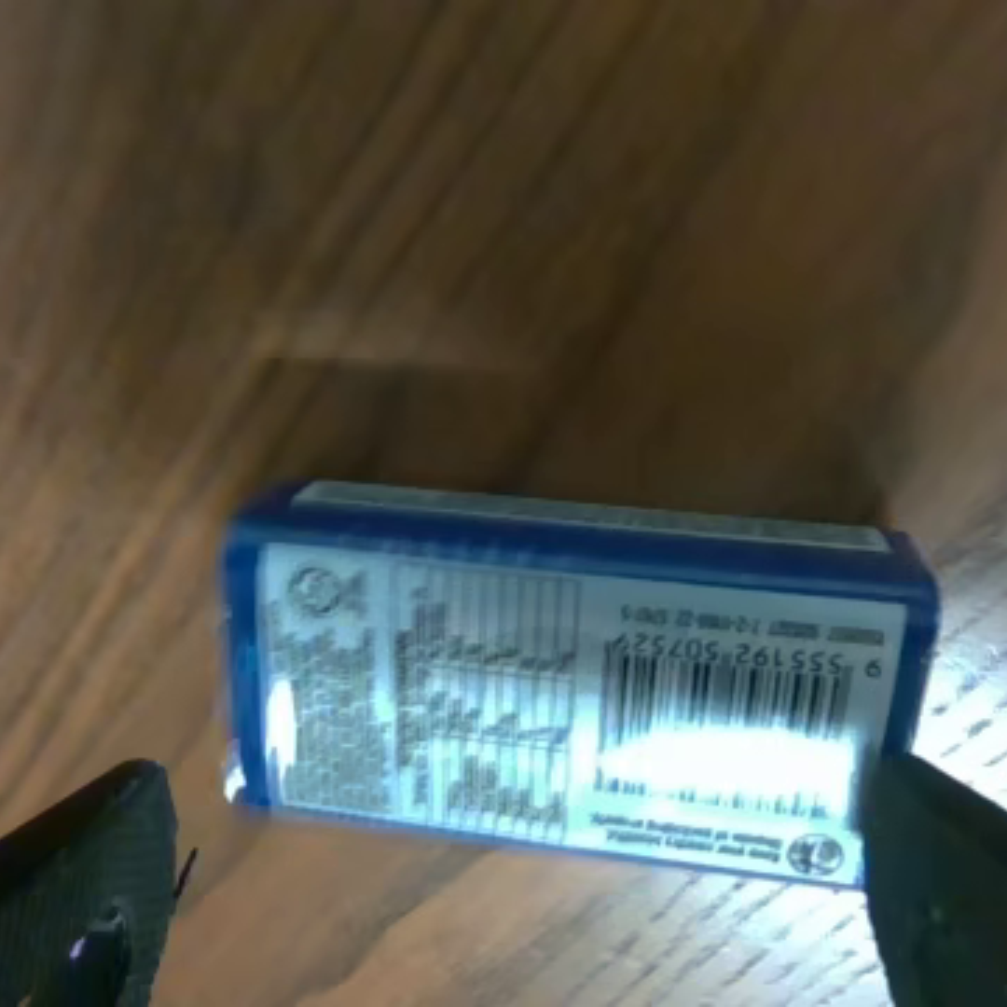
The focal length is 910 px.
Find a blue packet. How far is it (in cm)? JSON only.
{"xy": [563, 675], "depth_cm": 9.8}
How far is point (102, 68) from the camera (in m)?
0.11
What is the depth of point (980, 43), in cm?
9.1
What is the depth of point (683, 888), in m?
0.13
